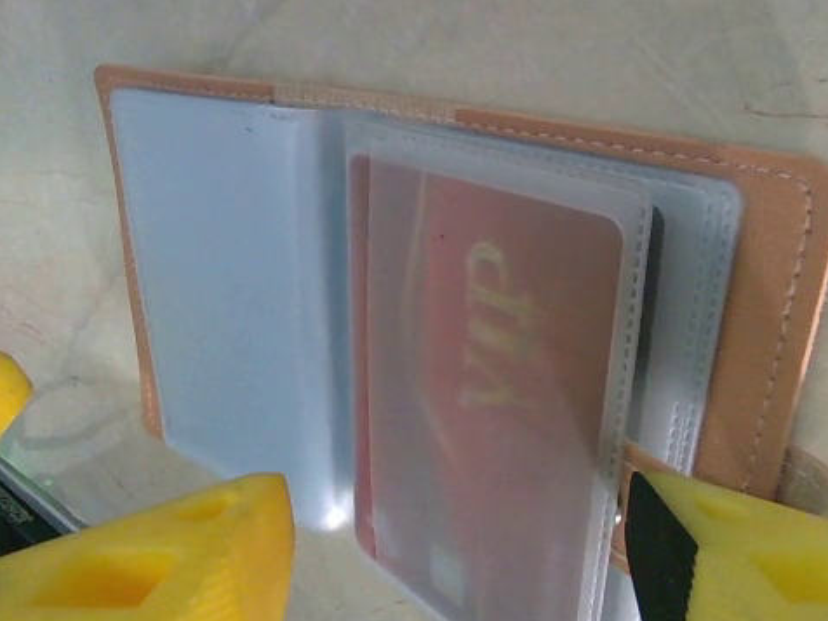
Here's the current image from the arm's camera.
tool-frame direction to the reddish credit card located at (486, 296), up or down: up
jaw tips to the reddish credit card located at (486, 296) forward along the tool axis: 2.1 cm
